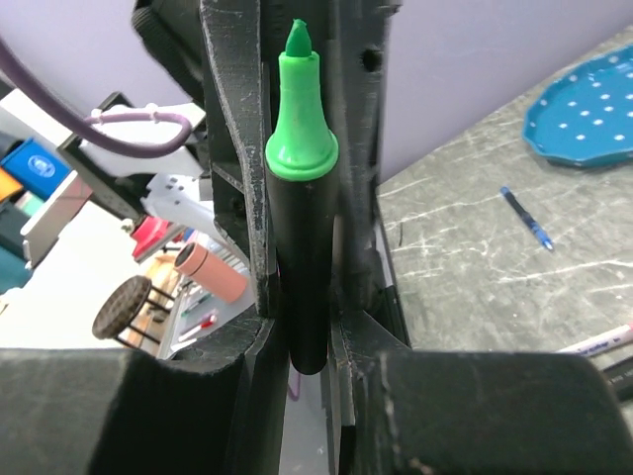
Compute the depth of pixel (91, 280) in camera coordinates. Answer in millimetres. Roughly 2281 mm.
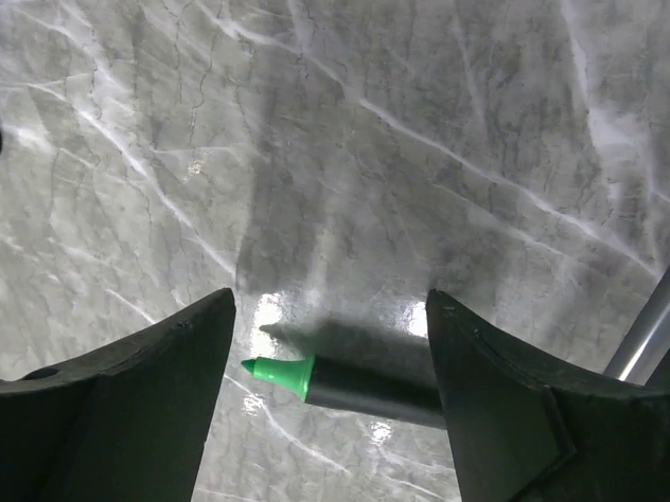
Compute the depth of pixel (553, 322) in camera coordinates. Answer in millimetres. Roughly 146 mm.
